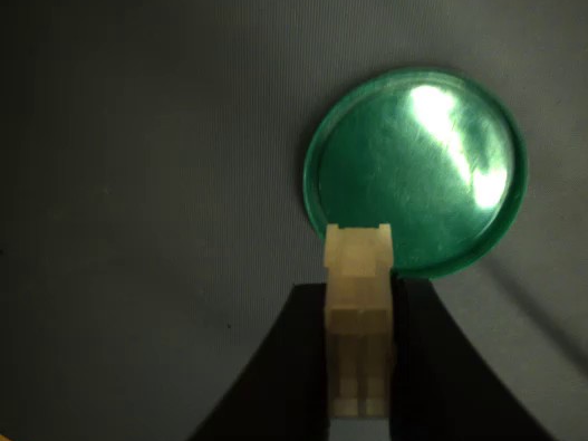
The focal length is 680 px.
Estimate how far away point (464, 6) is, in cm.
27.6
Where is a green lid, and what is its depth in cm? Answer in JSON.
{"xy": [415, 169], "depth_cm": 30.0}
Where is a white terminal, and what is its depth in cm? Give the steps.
Location: (357, 322)
Edges: (325, 321), (393, 321)
Apparent size = 393 - 325 = 68 px
Physical size ~ 1.0 cm
Distance from the camera = focal length * physical size / apparent size = 680 * 1.0 / 68 = 10.0 cm
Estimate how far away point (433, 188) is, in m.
0.304
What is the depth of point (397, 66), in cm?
28.2
